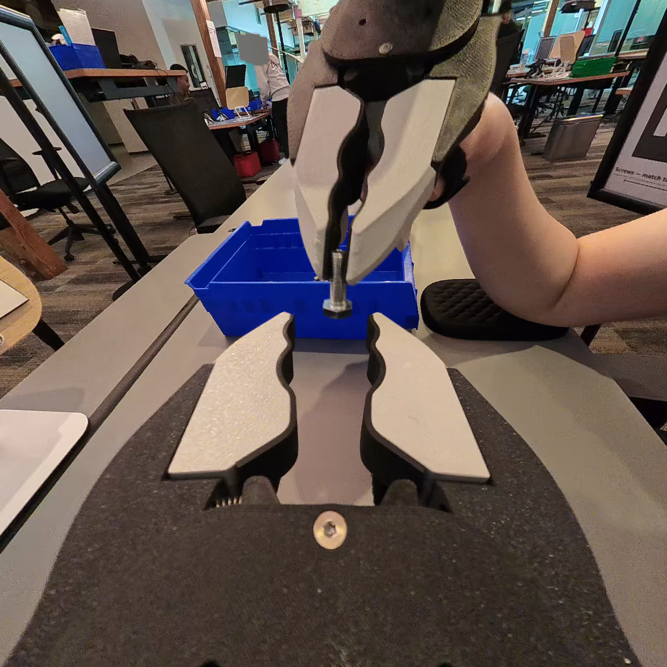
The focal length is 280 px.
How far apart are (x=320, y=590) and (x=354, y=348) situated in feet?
1.120

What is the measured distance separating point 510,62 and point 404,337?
2359mm

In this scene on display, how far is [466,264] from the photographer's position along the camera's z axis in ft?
1.692

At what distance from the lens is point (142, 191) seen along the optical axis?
4.327 m

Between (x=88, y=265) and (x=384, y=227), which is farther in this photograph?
(x=88, y=265)

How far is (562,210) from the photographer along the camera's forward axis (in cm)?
226.0

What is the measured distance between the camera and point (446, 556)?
4.6cm

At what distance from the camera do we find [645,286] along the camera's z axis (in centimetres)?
27.4

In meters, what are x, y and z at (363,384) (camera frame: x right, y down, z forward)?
(0.036, 0.061, 0.336)

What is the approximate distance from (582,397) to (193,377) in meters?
0.374

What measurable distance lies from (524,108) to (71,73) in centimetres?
468.5

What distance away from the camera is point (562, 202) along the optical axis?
93.78 inches

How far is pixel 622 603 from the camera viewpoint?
0.600 ft

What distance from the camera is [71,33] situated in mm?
1491

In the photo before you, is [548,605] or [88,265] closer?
[548,605]

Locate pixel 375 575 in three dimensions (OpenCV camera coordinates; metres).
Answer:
(0.007, 0.038, 0.044)

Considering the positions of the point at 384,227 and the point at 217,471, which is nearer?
the point at 217,471
